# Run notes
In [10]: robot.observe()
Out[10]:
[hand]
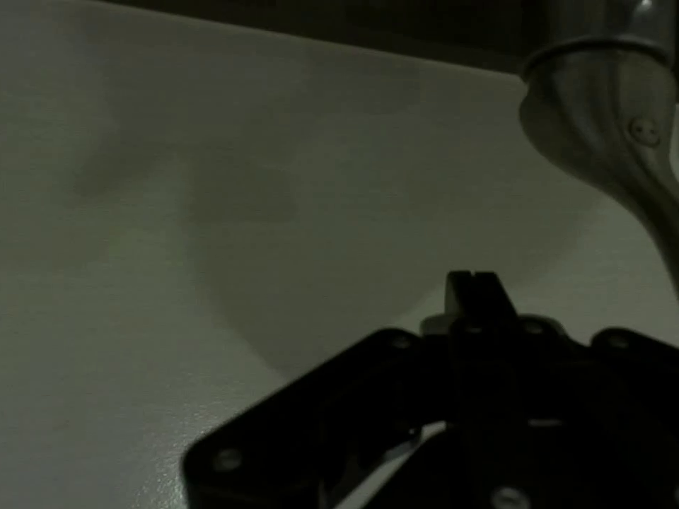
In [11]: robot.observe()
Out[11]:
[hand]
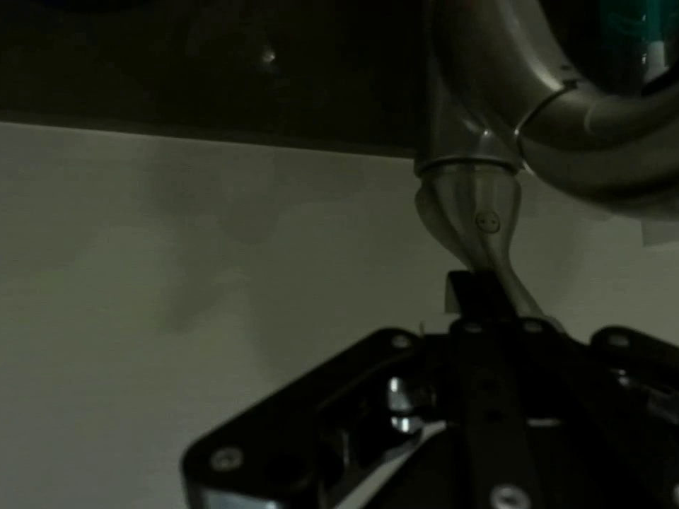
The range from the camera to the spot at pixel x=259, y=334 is 331 millimetres.
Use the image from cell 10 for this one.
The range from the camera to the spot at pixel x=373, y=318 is 270 millimetres.
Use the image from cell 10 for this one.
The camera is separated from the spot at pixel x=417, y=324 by 272 millimetres.
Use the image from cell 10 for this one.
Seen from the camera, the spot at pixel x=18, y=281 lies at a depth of 252 millimetres.
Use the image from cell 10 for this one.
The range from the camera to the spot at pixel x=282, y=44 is 263 millimetres.
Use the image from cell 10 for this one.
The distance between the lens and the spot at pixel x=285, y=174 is 266 millimetres.
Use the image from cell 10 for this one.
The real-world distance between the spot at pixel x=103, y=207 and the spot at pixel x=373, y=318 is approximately 141 millimetres.
